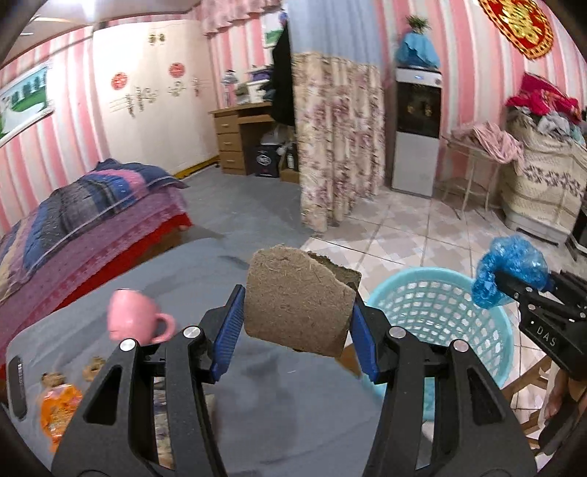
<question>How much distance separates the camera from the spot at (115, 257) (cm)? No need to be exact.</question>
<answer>It's roughly 91 cm from the lens.</answer>
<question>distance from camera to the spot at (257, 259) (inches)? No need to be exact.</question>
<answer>It's about 4 in away.</answer>
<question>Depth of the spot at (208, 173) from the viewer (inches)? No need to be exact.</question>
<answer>100 in or so.</answer>
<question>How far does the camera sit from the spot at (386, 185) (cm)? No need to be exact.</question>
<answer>Maybe 184 cm.</answer>
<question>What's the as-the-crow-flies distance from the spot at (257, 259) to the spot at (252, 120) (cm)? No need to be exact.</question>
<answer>About 209 cm apart.</answer>
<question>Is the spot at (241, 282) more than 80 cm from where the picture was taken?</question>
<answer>No</answer>
